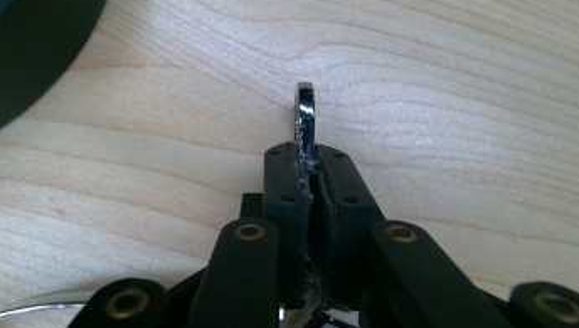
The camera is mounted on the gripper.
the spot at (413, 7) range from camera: 0.122 m
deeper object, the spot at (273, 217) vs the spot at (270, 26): The spot at (270, 26)
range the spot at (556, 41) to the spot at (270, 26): 0.096 m
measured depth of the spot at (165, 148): 0.110 m
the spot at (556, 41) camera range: 0.126 m
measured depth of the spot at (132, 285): 0.061 m
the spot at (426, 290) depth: 0.058 m
